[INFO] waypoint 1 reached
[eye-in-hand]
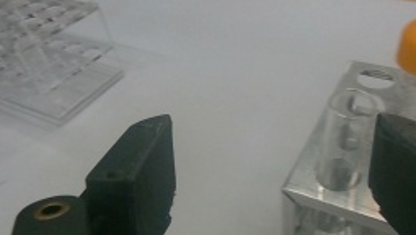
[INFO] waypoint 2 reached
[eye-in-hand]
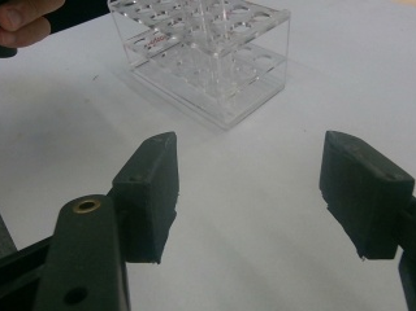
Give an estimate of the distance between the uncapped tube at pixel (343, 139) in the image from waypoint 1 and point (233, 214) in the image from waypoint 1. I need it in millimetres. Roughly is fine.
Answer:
93 millimetres
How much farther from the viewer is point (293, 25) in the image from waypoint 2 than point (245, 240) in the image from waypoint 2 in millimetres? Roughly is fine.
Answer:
176 millimetres
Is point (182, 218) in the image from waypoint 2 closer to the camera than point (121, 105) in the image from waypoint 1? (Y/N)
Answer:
Y
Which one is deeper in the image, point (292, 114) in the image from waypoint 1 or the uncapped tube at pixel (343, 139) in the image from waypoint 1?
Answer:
point (292, 114) in the image from waypoint 1
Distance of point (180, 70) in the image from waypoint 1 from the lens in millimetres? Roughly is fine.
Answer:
352 millimetres
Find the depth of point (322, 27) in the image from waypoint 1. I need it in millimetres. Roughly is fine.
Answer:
377 millimetres
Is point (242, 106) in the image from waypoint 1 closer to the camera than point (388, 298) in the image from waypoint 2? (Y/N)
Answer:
N
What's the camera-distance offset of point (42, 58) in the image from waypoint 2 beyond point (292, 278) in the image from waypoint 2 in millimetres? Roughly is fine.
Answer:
211 millimetres
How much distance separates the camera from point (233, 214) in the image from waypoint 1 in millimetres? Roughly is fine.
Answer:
216 millimetres
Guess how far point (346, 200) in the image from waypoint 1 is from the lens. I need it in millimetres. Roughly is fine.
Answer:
128 millimetres
